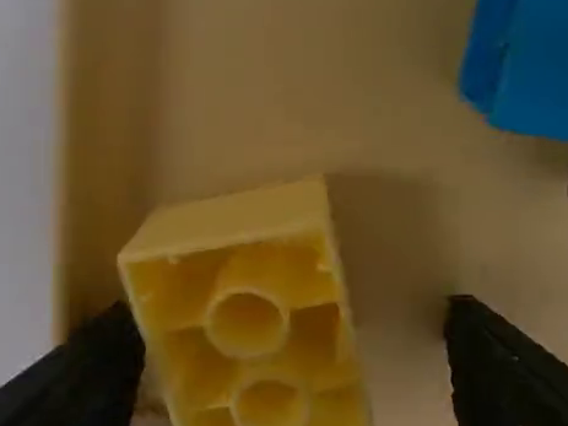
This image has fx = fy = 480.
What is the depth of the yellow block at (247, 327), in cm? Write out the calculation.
True span ≈ 3.2 cm
Endpoints: (148, 347), (347, 307)
Span in the image = √((347 − 148)² + (347 − 307)²) = 203 px
Distance from the camera = focal length × true span / span in the image = 480 × 3.2 / 203 = 7.6 cm
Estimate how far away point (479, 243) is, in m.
0.098
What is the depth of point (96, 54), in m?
0.087
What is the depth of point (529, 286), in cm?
10.1
